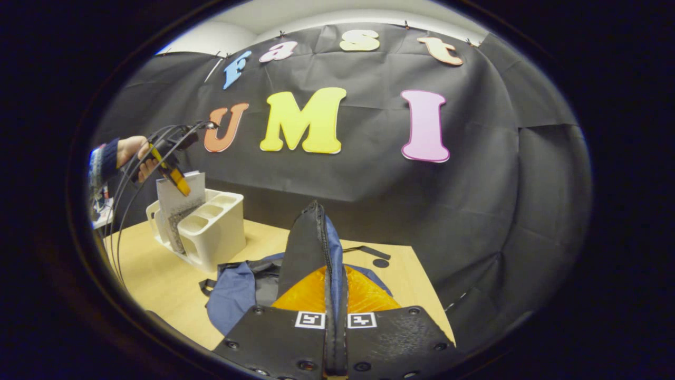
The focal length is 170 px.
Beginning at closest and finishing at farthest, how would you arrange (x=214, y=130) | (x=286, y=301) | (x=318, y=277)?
1. (x=286, y=301)
2. (x=318, y=277)
3. (x=214, y=130)

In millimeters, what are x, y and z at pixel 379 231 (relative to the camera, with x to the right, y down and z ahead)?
(165, 105, 613)

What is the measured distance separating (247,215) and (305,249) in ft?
2.272

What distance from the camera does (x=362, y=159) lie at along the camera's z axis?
0.544 meters

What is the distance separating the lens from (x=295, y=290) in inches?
3.83

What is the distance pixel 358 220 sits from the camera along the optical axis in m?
0.614

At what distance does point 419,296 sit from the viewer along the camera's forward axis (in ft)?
1.145

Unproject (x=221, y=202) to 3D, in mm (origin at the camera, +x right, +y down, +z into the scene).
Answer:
(-357, -13, 461)

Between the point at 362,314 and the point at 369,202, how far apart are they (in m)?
0.527

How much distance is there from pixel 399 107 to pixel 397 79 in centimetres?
15.6

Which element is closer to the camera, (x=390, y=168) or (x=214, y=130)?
(x=390, y=168)

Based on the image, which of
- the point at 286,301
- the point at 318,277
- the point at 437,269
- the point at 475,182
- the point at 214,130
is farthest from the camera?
the point at 214,130

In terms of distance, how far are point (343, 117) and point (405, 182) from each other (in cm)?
32.8

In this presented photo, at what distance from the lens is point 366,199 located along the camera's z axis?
22.75 inches

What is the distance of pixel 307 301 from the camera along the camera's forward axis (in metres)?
0.085

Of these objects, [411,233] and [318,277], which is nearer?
[318,277]

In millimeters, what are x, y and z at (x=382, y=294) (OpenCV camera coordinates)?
(30, 63, 93)

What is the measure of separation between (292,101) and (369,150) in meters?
0.394

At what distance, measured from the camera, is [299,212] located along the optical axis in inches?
25.90

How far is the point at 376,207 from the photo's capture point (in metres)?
0.581

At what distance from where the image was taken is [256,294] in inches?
11.86

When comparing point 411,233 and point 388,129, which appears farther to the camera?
point 411,233

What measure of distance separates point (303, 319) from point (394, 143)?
0.561 metres
